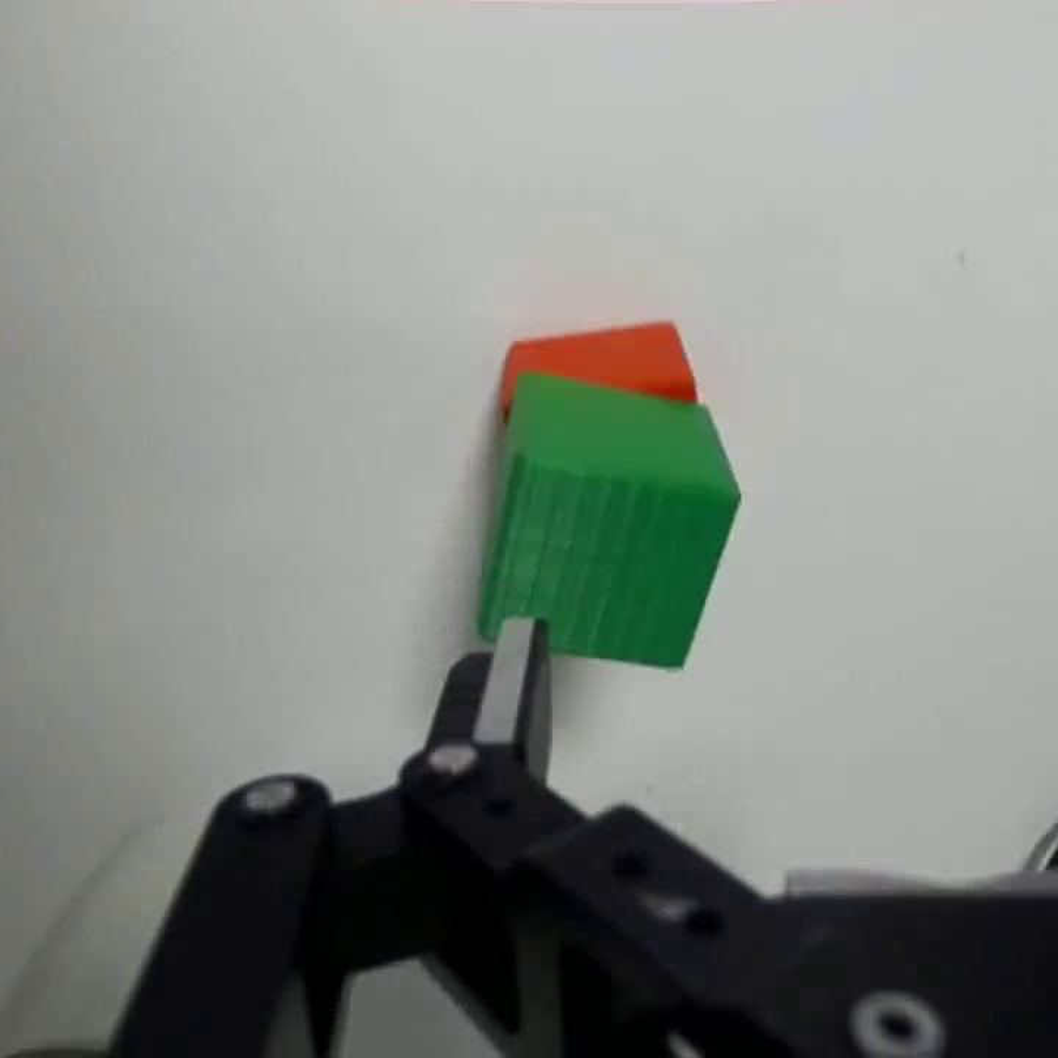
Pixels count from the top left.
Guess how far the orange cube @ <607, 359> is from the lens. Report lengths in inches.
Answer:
10.7
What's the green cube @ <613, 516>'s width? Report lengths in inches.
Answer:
1.9
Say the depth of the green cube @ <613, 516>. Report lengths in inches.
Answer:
8.4
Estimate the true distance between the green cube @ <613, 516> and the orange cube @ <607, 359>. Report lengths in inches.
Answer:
2.9
